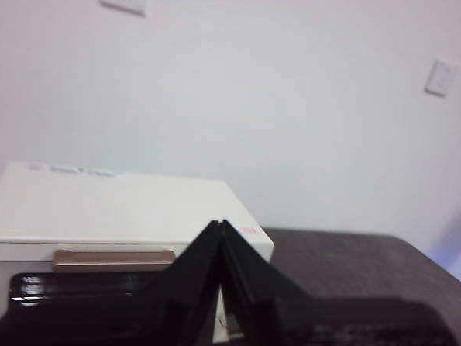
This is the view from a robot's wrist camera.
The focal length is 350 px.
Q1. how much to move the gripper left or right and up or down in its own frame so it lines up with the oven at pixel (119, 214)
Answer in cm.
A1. 13.1 cm left, 15.7 cm down

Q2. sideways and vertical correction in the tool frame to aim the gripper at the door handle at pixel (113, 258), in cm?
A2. 12.1 cm left, 17.4 cm down

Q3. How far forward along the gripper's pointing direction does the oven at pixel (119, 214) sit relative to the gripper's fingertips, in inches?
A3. 11.9 in

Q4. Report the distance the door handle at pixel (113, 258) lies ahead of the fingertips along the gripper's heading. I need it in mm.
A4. 231 mm

